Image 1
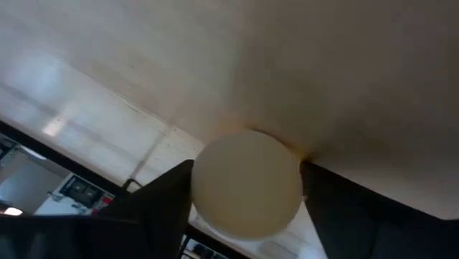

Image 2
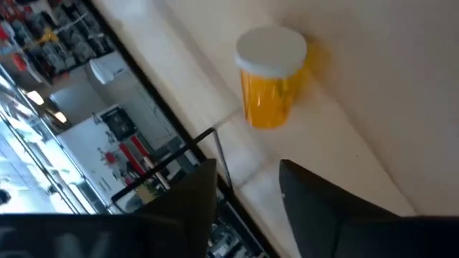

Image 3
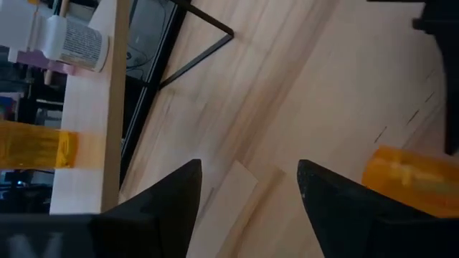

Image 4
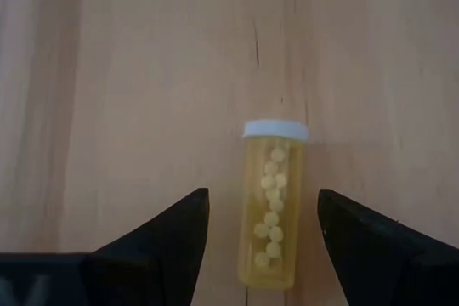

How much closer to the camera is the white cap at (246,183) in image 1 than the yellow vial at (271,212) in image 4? 0.028 metres.
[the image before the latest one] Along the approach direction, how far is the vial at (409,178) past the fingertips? 0.022 metres.
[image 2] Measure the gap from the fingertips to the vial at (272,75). 0.063 metres.
